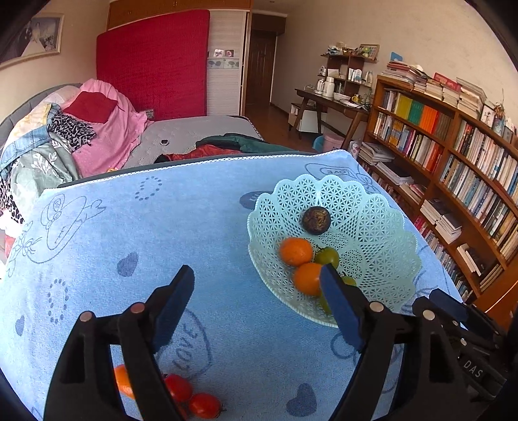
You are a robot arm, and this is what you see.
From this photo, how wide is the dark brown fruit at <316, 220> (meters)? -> about 0.041 m
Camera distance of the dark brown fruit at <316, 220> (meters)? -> about 0.260 m
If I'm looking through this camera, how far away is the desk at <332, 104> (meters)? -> about 1.597 m
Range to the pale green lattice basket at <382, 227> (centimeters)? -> about 24.8 cm
